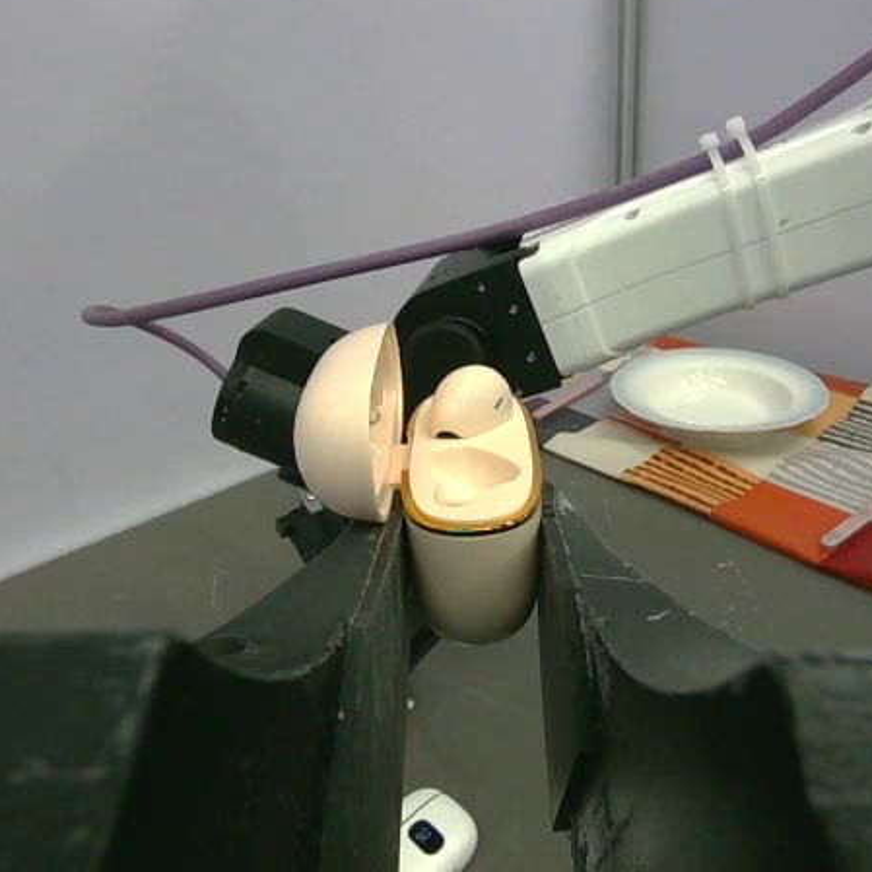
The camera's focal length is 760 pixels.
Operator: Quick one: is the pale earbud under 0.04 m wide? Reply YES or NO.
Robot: YES
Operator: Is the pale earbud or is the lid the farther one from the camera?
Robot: pale earbud
